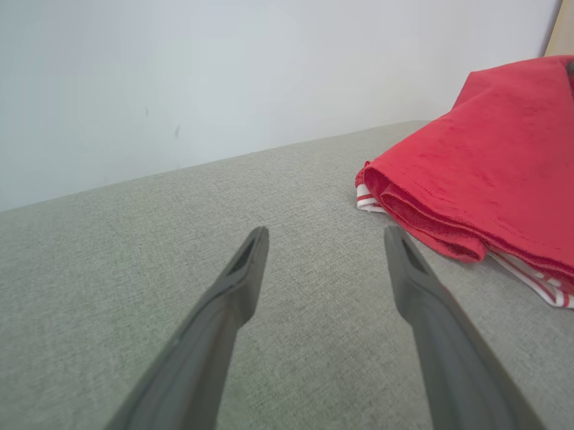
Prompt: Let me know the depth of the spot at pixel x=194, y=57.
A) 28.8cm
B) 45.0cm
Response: B) 45.0cm

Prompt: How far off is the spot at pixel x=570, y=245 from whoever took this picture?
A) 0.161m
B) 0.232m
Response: A) 0.161m

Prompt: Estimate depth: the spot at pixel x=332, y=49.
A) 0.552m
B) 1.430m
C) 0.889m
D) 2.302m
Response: A) 0.552m

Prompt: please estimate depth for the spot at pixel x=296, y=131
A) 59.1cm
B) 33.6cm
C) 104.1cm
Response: A) 59.1cm

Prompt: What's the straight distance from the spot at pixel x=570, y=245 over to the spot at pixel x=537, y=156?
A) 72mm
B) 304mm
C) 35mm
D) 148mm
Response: A) 72mm

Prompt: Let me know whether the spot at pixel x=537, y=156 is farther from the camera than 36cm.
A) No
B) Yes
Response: A) No

